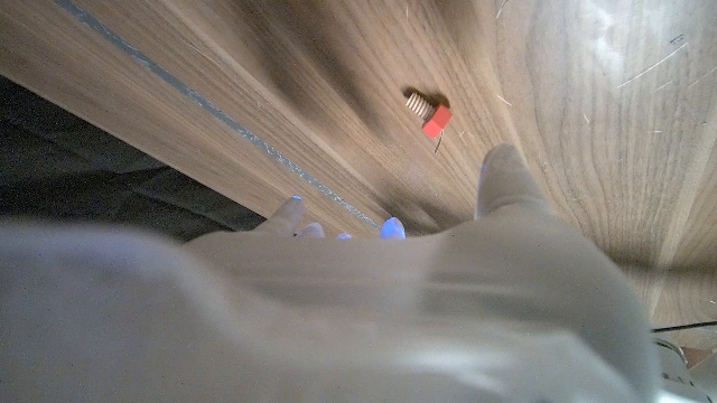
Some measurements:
The camera depth at the table at x=583, y=133 is 7.4 in.
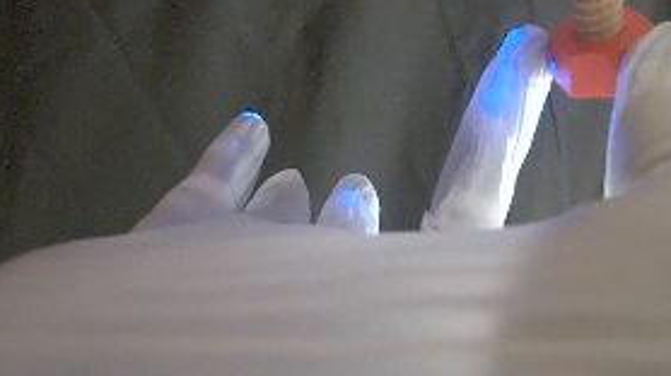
The camera depth at the spot at pixel x=438, y=102 is 21.9 in.
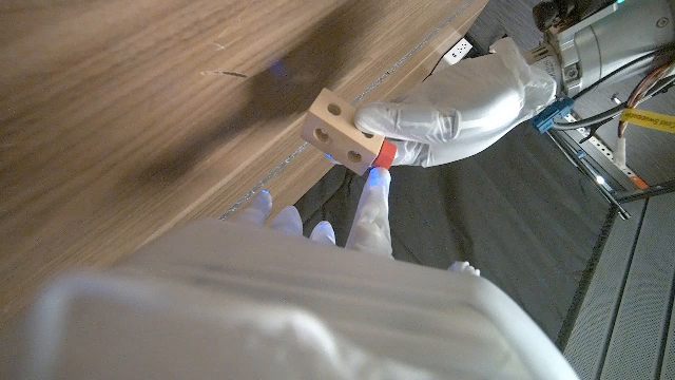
The camera depth at the spot at pixel x=283, y=37 is 7.1 in.
